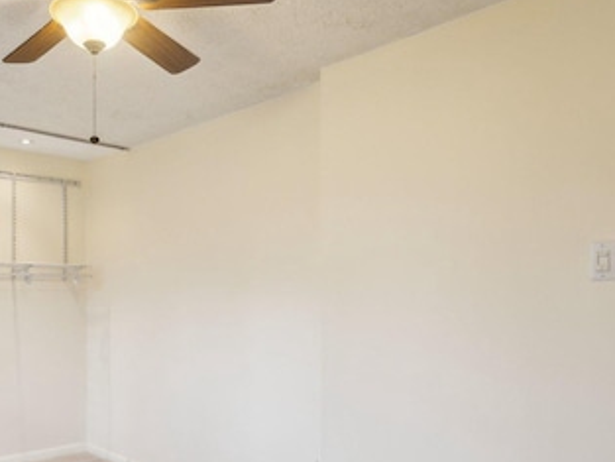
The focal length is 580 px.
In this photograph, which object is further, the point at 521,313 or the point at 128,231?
the point at 128,231

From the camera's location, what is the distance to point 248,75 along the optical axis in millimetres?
2984

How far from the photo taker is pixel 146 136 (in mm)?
3932

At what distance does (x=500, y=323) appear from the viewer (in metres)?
2.33

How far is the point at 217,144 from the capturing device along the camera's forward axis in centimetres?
362

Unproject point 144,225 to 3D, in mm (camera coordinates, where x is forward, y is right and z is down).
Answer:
(4035, -1179, -43)

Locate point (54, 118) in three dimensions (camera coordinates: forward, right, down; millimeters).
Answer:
(3425, -1567, -696)

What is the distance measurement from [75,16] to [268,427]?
2383 mm

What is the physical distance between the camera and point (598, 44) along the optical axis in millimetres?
2240

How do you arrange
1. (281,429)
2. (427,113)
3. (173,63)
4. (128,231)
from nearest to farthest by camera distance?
(173,63)
(427,113)
(281,429)
(128,231)

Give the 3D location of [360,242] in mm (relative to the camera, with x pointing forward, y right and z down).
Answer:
(2723, 218, 65)

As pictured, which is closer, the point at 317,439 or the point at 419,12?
the point at 419,12

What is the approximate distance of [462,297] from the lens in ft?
7.96

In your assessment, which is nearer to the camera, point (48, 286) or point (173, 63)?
point (173, 63)

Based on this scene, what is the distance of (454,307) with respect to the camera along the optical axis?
8.01ft

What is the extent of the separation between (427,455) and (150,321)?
2.19 m

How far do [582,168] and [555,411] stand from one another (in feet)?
2.76

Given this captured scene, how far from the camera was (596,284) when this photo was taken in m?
2.16

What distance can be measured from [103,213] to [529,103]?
3.12 metres

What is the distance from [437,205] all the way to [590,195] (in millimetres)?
528

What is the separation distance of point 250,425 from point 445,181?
176 centimetres

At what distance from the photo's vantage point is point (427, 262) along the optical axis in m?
2.53

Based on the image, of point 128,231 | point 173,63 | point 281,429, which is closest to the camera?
point 173,63
